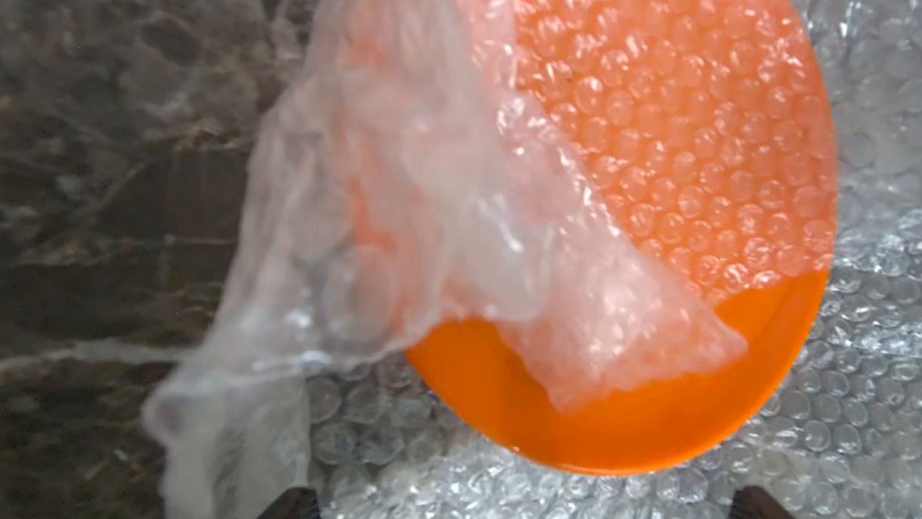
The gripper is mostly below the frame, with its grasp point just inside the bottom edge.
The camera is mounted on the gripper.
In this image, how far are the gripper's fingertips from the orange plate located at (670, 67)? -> roughly 11.2 cm
